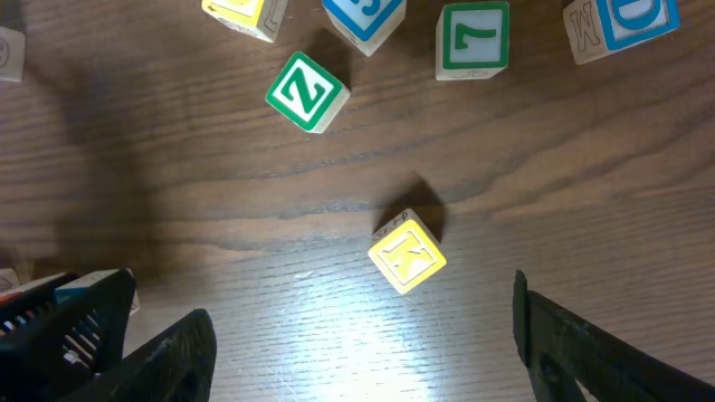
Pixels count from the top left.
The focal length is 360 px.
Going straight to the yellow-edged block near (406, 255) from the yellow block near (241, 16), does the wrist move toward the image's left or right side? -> right
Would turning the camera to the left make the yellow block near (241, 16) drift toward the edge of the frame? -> no
